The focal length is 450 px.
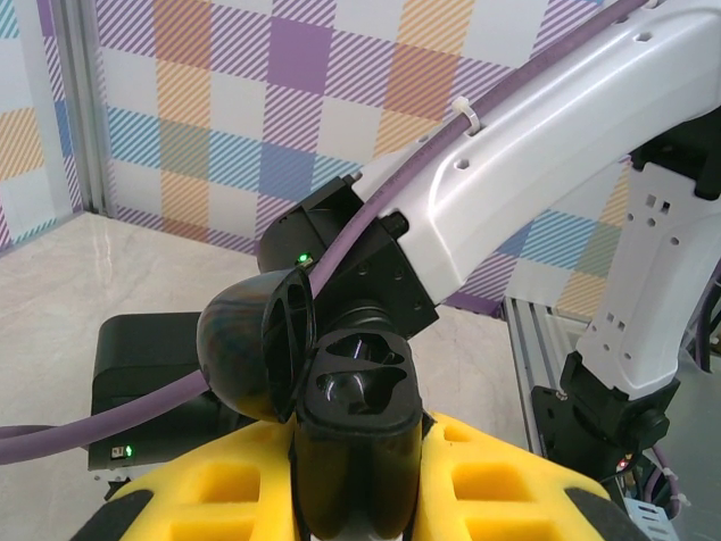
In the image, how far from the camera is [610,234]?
0.677 metres

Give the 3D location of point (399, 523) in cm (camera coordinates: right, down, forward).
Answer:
(0.6, 3.9, 6.8)

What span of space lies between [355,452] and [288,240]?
0.155 m

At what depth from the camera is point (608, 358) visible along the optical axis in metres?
0.377

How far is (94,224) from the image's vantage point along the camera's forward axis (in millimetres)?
706

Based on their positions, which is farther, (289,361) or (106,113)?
(106,113)

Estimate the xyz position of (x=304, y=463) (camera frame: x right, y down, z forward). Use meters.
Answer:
(-0.008, 0.029, 0.067)

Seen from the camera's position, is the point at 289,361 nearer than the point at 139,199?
Yes

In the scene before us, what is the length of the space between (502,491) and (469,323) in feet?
2.033

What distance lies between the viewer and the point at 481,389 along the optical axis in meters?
0.551

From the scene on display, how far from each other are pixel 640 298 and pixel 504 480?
318 millimetres

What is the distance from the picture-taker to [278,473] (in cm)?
6.6

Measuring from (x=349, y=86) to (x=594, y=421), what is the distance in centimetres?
52.1

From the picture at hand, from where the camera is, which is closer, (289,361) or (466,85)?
(289,361)

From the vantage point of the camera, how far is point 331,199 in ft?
0.701

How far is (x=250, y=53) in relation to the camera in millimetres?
644

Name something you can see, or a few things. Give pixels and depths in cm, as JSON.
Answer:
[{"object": "case", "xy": [353, 391], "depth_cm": 7.7}]

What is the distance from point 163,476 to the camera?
0.065 metres
